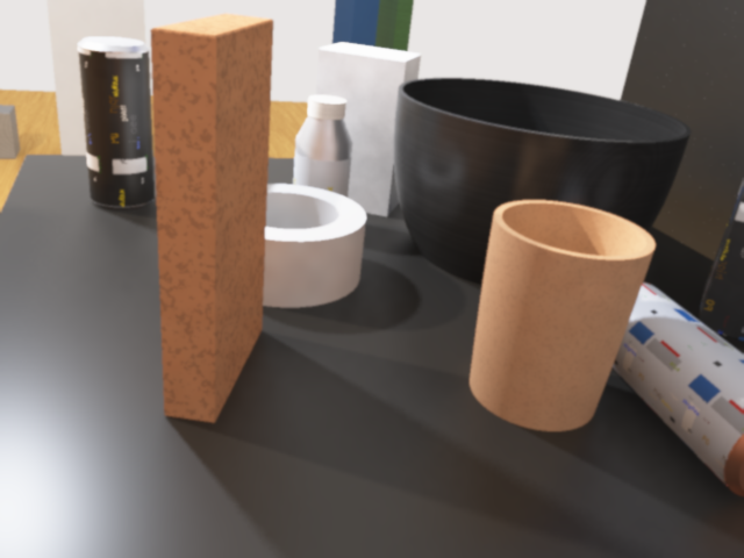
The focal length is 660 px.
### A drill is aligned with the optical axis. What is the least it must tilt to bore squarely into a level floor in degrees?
65°

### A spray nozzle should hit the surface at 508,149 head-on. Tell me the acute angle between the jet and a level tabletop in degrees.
0°

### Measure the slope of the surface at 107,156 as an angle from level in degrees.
90°

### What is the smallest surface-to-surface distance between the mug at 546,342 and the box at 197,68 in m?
0.124 meters

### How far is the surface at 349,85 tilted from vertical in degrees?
0°

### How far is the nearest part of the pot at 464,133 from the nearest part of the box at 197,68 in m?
0.142 meters

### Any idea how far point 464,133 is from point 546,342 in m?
0.175 meters

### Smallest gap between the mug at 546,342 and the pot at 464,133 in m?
0.031 meters

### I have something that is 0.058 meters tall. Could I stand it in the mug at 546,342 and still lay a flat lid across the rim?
Yep

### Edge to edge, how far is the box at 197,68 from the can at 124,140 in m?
0.207 meters

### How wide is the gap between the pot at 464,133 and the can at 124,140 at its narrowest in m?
0.202 meters

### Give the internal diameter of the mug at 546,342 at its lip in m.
0.072 meters

